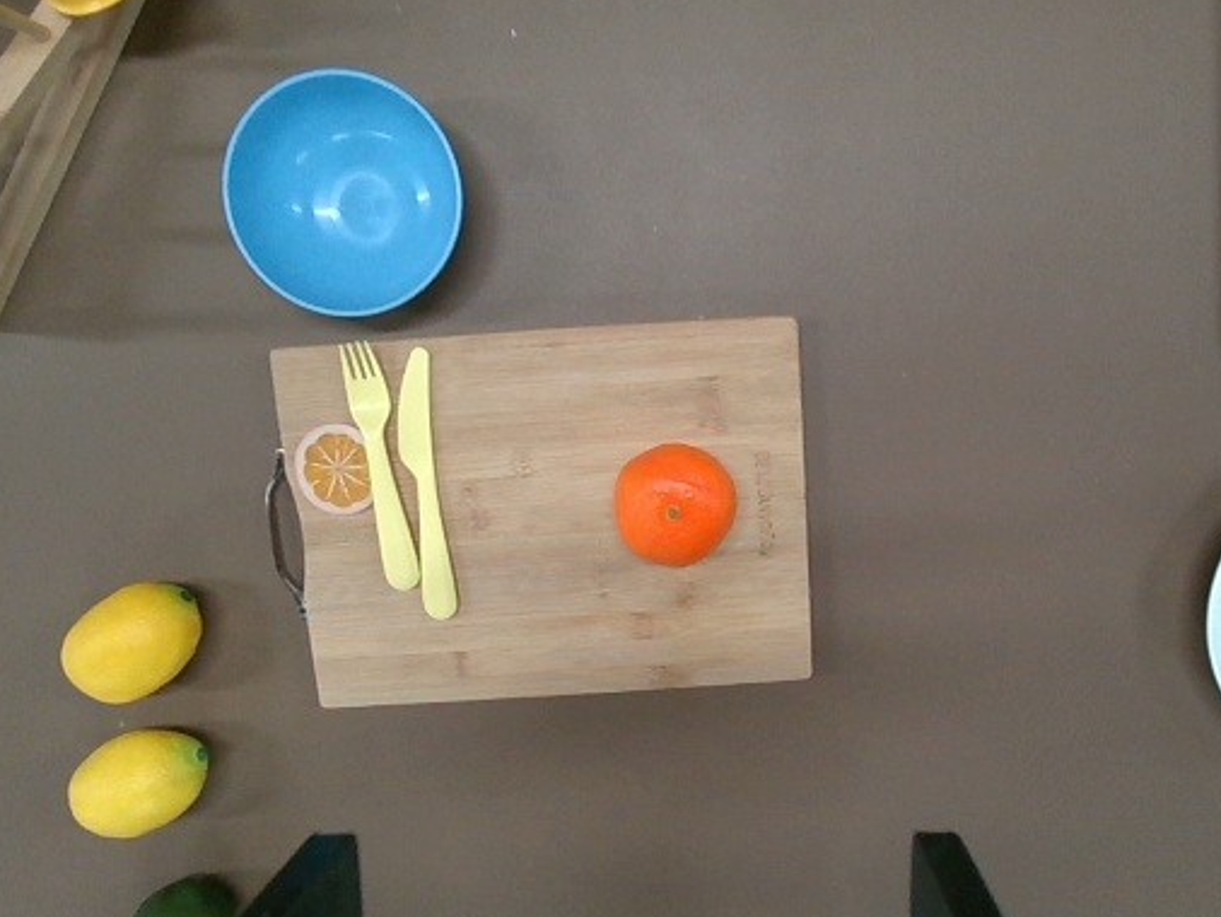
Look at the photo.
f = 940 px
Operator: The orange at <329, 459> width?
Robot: ~5 cm
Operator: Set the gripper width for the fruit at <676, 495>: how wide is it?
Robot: ~7 cm
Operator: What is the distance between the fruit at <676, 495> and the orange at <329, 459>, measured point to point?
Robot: ~23 cm
